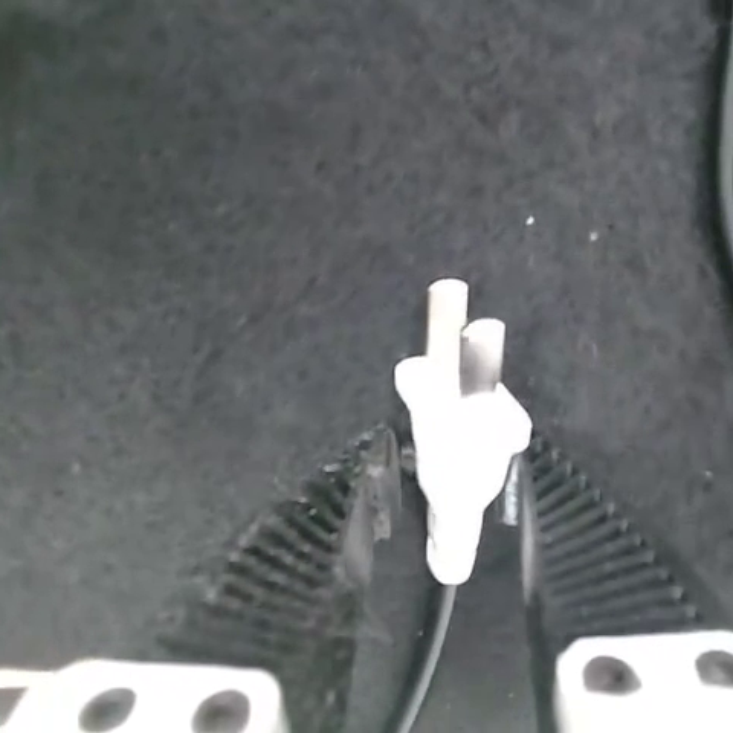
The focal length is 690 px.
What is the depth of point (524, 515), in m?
0.104
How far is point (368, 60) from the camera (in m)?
0.099
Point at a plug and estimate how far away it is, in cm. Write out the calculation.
Position in the image: (461, 422)
Edge pixels: (412, 439), (529, 417)
Apparent size = sqrt((529 - 412)^2 + (439 - 417)^2) = 119 px
Actual size ≈ 2.0 cm
Depth = focal length * actual size / apparent size = 690 * 2.0 / 119 = 11.6 cm
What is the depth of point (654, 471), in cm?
12.6
